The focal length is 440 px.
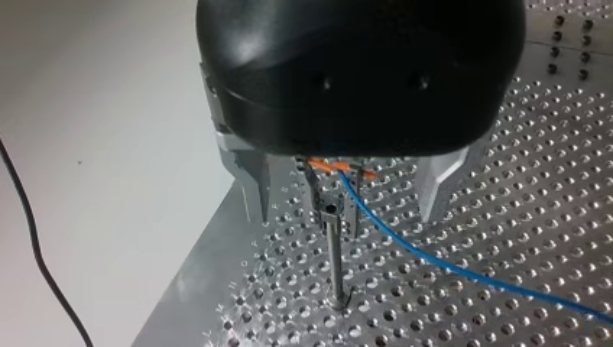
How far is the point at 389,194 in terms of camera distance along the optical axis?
1.280 feet

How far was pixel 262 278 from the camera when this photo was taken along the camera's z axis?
0.35m

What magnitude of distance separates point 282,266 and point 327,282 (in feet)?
0.13

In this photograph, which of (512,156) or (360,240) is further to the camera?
(512,156)

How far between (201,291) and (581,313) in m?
0.28

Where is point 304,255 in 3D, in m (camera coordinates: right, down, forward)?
(-0.006, 0.056, 0.361)

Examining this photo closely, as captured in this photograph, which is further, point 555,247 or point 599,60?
point 599,60

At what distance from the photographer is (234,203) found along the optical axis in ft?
1.30

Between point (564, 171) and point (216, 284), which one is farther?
point (564, 171)

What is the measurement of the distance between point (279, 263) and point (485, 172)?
200 millimetres

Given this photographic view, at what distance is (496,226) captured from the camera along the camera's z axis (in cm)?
36.4

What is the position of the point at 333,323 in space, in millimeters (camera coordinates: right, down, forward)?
(16, 102, 329)

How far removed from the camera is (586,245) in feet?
1.14

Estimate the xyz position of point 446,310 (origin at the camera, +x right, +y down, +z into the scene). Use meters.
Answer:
(0.100, 0.092, 0.329)

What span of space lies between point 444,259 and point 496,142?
138 mm

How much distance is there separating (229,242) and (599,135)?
0.35 metres

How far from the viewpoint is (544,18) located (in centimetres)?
52.3

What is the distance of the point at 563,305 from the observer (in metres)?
0.32

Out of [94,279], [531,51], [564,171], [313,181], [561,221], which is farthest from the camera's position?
[531,51]

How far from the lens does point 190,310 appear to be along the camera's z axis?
1.120 feet

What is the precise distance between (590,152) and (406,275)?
0.21 metres

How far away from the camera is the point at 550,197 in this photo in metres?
0.38

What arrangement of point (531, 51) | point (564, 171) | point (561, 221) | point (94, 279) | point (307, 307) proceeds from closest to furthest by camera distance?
point (307, 307) → point (561, 221) → point (564, 171) → point (94, 279) → point (531, 51)
